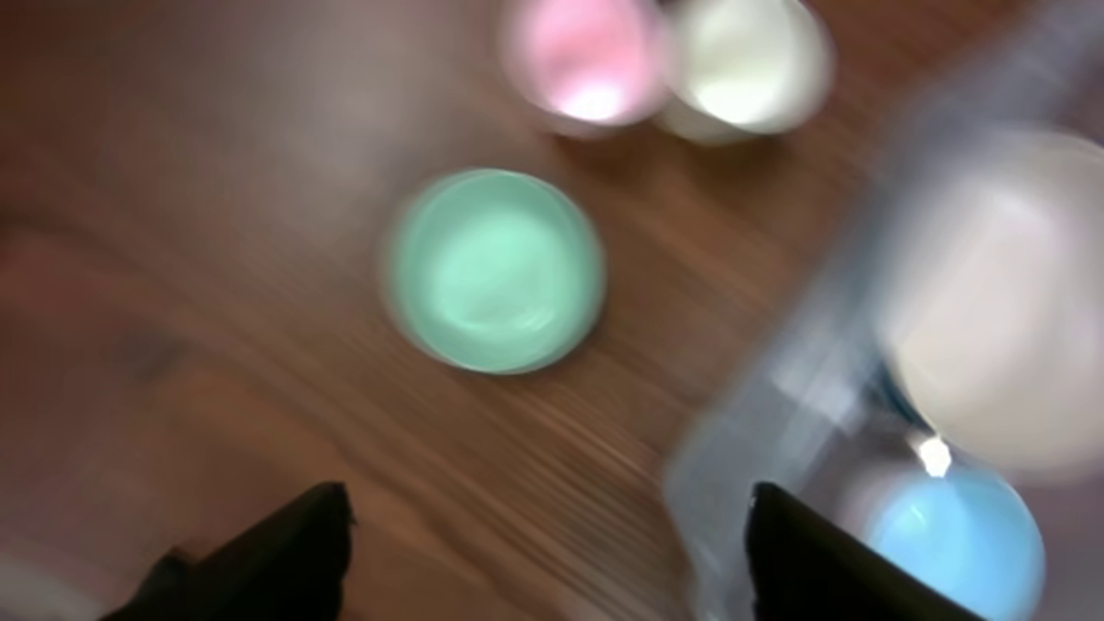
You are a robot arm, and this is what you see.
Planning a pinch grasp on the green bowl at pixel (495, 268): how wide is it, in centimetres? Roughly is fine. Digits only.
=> 14
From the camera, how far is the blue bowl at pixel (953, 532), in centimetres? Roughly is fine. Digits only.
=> 40
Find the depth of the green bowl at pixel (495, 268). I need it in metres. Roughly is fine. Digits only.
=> 0.37
